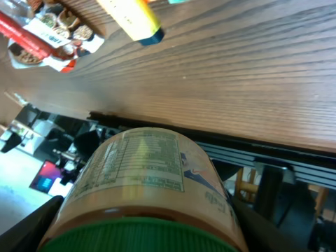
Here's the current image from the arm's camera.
Which one is less deep in the scene, the surface at (182,109) or the jar located at (150,171)? Tell me briefly.
I'd say the jar located at (150,171).

The surface at (96,17) is how far from the camera? Tell me briefly.
About 21.4 cm.

From where the camera sits, does the surface at (331,64) lie nearer than the surface at (15,207)?
Yes

what depth is the surface at (36,40) at
Tell me briefly.
The surface at (36,40) sits about 23.2 cm away.

Looking at this photo, what's the depth of the surface at (141,99)? Tell me briefly.
It's about 33.9 cm away.

